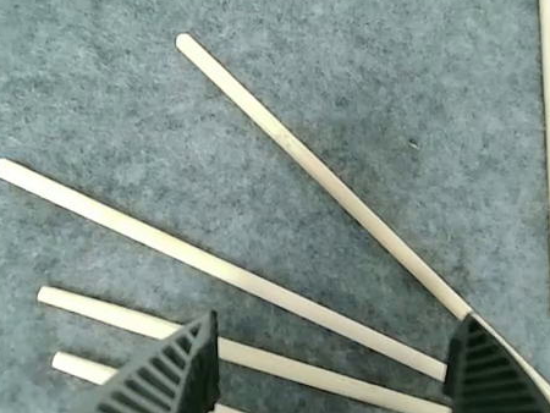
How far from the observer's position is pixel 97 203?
0.152 m

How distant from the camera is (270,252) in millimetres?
159

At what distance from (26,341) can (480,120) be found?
151 mm

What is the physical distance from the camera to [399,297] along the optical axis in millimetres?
163

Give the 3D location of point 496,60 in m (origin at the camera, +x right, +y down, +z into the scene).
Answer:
(0.074, -0.048, 0.188)

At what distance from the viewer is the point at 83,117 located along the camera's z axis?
15.9 cm

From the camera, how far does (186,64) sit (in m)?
0.168

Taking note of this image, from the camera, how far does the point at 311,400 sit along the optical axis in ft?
0.497

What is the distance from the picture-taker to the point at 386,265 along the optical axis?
164mm

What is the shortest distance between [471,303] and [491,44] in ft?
0.287

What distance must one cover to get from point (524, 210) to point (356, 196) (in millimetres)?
56

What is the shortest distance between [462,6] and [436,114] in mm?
40

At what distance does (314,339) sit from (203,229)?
4.5cm

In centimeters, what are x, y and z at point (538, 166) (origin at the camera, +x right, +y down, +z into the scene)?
(8.6, -1.3, 18.1)

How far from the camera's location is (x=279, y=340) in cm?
15.4

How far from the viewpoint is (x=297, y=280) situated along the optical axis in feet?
0.520

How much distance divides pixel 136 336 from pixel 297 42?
10.2cm

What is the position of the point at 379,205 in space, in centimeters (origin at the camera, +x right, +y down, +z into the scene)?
(3.2, 0.0, 16.9)
